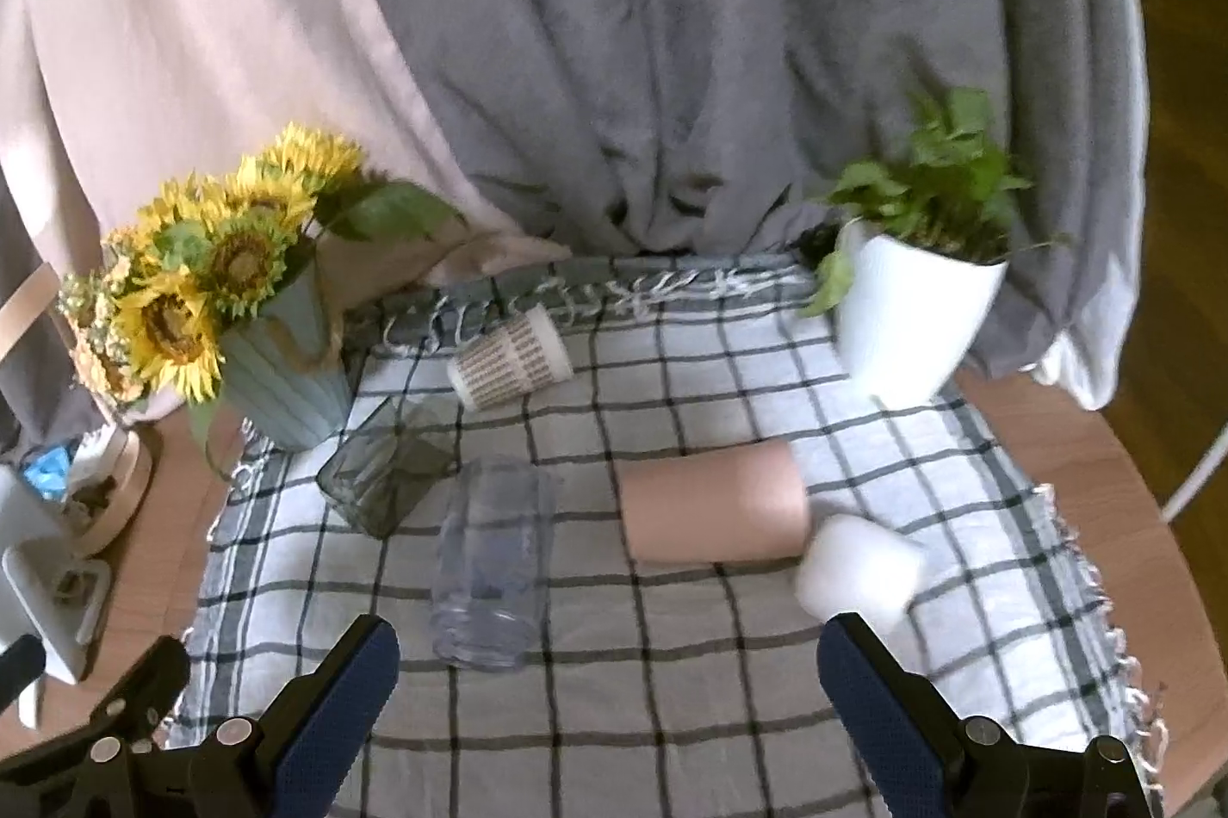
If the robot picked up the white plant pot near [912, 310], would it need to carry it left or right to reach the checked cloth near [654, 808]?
Left
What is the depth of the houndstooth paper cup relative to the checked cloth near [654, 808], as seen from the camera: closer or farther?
Farther
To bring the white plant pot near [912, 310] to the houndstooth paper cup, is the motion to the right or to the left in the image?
Left
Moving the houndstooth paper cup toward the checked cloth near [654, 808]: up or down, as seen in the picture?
Down
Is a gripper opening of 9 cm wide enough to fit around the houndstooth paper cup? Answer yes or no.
Yes
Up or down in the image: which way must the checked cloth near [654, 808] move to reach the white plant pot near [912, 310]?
Up
